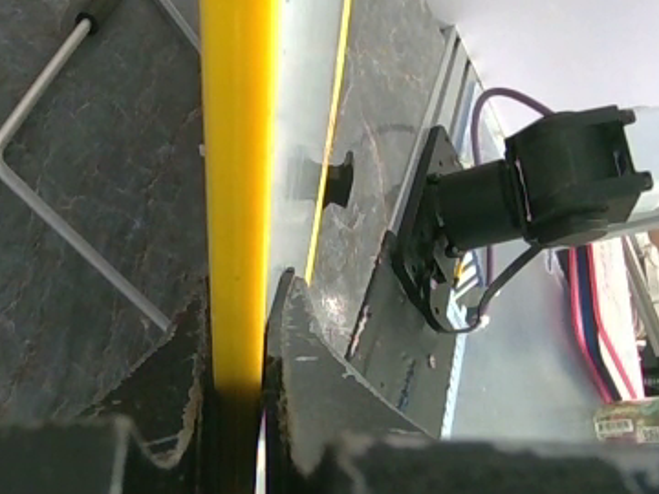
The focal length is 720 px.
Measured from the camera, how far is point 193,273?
317mm

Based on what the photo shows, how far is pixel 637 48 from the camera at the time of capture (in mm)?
778

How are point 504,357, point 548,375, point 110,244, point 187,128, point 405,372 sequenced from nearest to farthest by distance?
1. point 110,244
2. point 187,128
3. point 405,372
4. point 504,357
5. point 548,375

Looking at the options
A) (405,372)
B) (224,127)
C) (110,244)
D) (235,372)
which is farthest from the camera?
(405,372)

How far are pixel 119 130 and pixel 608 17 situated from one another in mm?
632

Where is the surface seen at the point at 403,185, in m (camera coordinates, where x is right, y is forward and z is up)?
(0.056, 0.562, 0.048)

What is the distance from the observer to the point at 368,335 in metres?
0.45

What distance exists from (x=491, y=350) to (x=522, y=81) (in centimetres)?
34.4

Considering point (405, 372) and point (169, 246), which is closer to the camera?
point (169, 246)

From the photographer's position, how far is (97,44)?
29.2cm

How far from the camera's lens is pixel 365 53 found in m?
0.56

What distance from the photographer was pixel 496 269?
27.20 inches

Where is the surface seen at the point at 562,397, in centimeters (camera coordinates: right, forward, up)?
(24.8, 81.0, -16.1)

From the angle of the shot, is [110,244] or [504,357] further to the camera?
[504,357]

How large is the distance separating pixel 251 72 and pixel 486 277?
24.03 inches

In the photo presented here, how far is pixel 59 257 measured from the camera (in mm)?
252

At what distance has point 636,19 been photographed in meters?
0.76

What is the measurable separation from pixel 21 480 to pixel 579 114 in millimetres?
512

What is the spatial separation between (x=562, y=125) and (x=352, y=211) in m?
0.16

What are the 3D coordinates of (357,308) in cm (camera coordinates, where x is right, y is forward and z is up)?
(1.6, 44.8, -3.7)

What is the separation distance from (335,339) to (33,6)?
241 millimetres

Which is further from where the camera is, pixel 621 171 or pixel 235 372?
pixel 621 171

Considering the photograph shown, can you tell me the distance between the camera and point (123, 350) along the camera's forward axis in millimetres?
269
